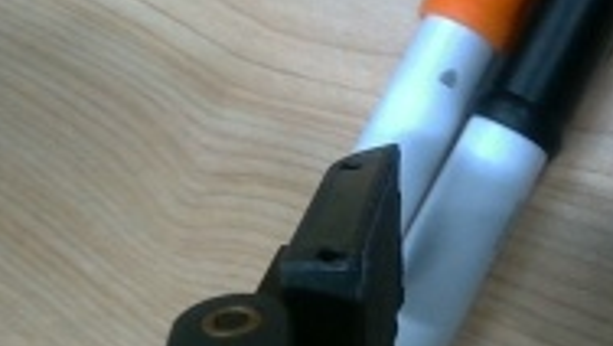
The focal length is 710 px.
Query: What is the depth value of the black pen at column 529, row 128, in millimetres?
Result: 108 mm
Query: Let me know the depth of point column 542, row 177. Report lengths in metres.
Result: 0.119 m
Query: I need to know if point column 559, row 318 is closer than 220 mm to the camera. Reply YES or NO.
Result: YES
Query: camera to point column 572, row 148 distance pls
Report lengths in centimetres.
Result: 11.8 cm
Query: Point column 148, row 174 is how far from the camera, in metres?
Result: 0.158 m
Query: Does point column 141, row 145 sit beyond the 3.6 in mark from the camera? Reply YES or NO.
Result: YES
